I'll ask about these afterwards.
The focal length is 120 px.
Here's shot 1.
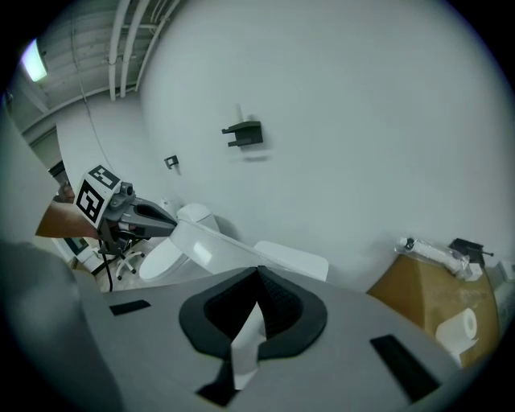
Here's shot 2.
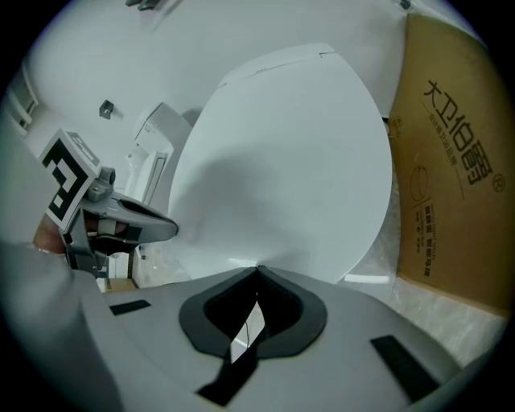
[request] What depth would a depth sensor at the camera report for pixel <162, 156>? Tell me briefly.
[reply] The depth of pixel <162, 156> is 22.4 inches.
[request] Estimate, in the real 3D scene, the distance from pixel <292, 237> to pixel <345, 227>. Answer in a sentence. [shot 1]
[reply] Pixel <345, 227> lies at a distance from pixel <292, 237> of about 12.6 inches.
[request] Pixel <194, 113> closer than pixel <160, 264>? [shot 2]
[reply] Yes.
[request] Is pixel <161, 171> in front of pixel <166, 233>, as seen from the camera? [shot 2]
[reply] No.
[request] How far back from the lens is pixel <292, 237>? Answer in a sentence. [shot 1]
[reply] The distance from the camera to pixel <292, 237> comes out to 28.8 inches.
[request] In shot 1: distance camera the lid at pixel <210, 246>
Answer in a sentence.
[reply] The estimated depth of the lid at pixel <210, 246> from the camera is 5.7 inches.
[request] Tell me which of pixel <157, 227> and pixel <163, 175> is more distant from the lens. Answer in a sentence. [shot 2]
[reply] Between pixel <157, 227> and pixel <163, 175>, the more distant from the lens is pixel <163, 175>.
